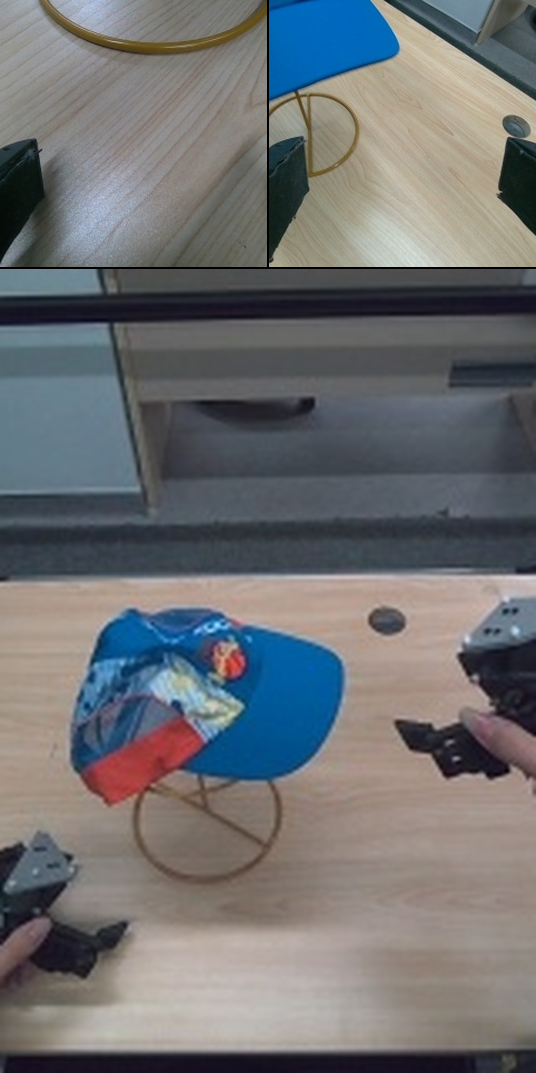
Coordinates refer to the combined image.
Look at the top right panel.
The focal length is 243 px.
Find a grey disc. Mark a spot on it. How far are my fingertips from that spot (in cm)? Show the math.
Where the fingertips would meet: pixel (401, 147), depth ≈ 11.2 cm
Grey disc: pixel (516, 126), depth ≈ 42.2 cm
Ahead = object depth − fingertip depth = 42.2 − 11.2 = 31.0 cm
Right of the fingertips ≈ 22.7 cm
Down from the fingertips ≈ -1.9 cm
Total distance = √(ahead² + right² + down²) = √(31.0² + 22.7² + (-1.9)²) = 38.5 cm
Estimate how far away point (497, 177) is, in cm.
36.4
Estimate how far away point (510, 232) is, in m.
0.321
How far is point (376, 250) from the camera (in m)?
0.298
